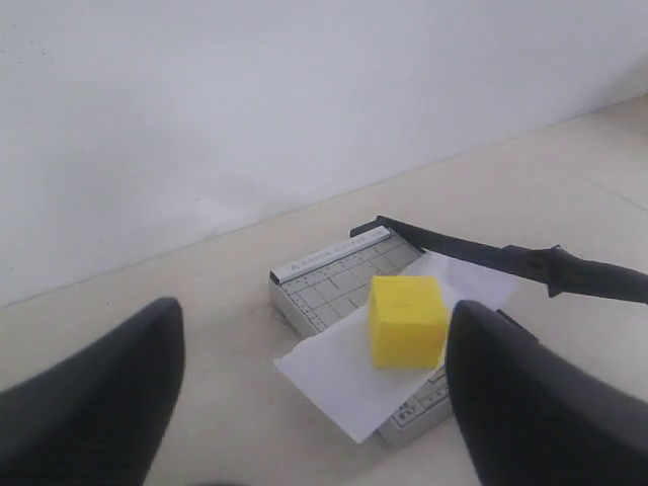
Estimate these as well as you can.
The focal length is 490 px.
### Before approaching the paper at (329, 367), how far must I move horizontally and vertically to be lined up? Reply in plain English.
Shift 0.6 in to the right and 8.6 in down.

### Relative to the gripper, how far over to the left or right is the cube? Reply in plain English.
About 3.3 in to the right, I think.

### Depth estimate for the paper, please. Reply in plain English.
Its depth is about 18.0 in.

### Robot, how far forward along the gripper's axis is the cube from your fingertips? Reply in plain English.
About 10.5 in.

